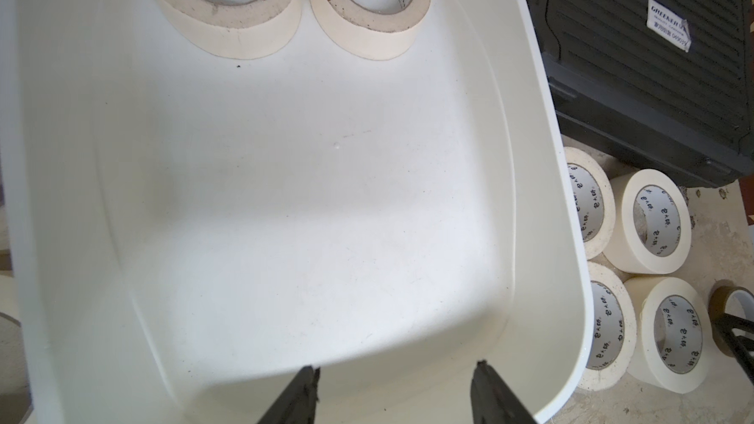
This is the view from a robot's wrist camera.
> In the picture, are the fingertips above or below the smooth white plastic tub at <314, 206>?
below
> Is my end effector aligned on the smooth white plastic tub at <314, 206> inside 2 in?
no
